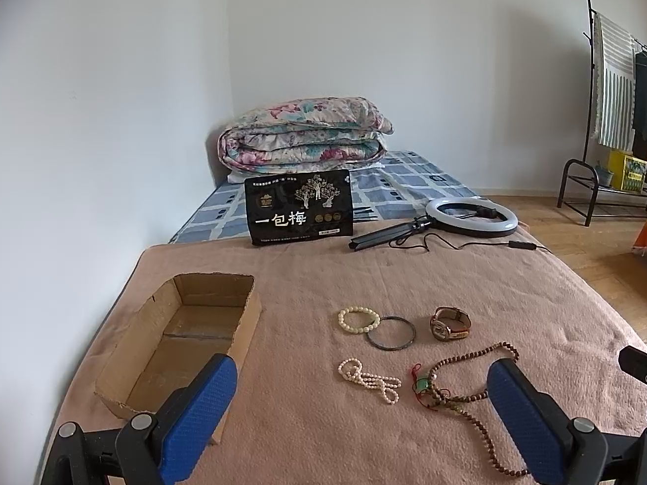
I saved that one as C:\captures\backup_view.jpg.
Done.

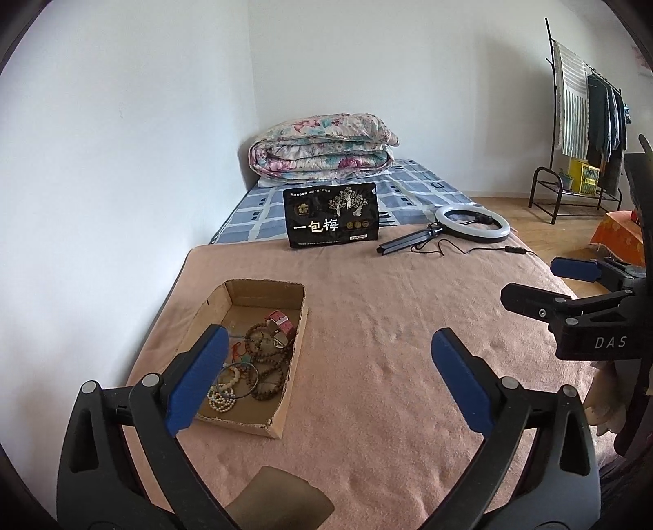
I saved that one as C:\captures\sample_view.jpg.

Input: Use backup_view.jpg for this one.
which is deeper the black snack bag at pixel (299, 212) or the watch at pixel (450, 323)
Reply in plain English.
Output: Depth comparison of the black snack bag at pixel (299, 212) and the watch at pixel (450, 323): the farther is the black snack bag.
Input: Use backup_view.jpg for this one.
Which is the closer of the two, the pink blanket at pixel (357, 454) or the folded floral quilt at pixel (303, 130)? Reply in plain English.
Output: Comparing how far the pink blanket at pixel (357, 454) and the folded floral quilt at pixel (303, 130) are from the camera, the nearer is the pink blanket.
